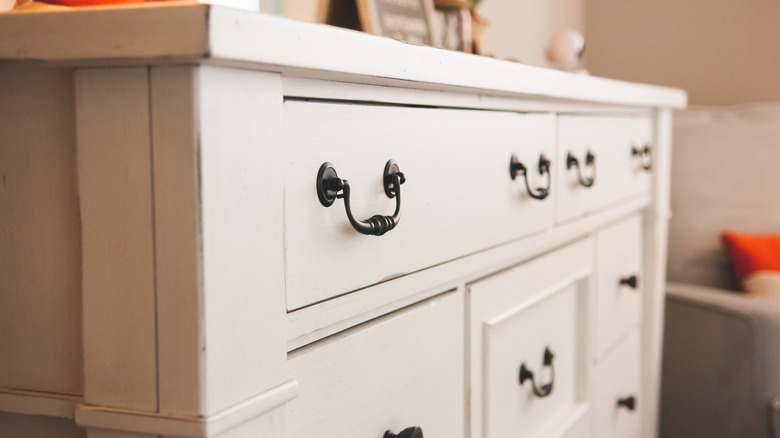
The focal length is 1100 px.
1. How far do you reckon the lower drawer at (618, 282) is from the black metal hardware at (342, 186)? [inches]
Approximately 44.5 in.
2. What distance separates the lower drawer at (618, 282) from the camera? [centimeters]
The camera is 209.9 cm from the lower drawer at (618, 282).
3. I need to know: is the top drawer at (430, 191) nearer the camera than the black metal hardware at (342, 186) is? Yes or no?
No
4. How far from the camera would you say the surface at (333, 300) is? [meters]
Around 1.128 m.
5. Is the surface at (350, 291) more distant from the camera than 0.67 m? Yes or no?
Yes
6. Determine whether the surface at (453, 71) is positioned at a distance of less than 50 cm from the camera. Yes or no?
No
